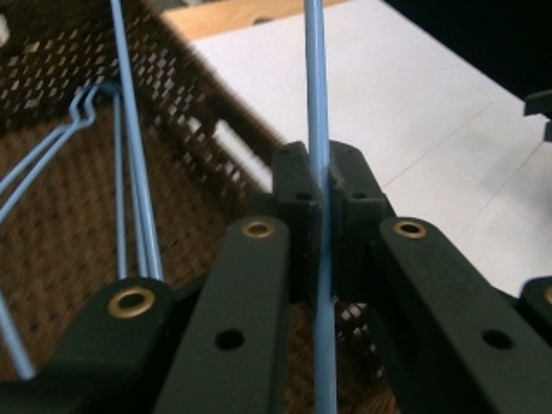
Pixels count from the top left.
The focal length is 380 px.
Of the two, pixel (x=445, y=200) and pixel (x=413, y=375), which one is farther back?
Pixel (x=445, y=200) is the farther one.

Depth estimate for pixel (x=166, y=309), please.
It's 63 millimeters away.

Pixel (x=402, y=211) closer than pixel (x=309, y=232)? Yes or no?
No.

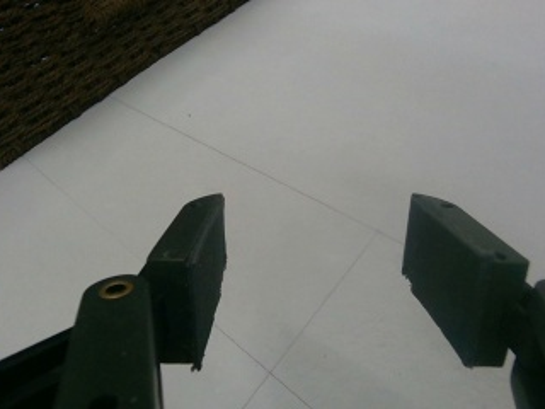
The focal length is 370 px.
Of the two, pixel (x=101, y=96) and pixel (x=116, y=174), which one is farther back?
Pixel (x=101, y=96) is the farther one.

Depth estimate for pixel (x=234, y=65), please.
It's 340 millimeters away.

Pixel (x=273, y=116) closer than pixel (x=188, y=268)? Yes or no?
No.

